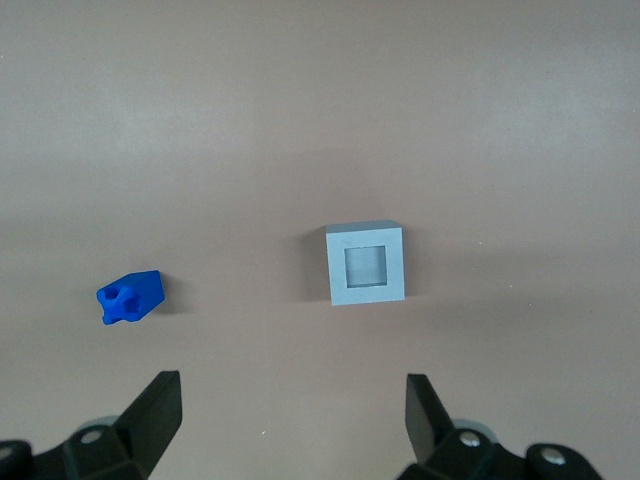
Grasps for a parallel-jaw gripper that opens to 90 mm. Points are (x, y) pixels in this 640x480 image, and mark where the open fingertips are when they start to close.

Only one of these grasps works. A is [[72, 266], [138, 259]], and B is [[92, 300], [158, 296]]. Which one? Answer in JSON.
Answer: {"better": "B", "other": "misses"}

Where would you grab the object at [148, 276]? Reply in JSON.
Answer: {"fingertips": [[106, 271], [125, 328]]}

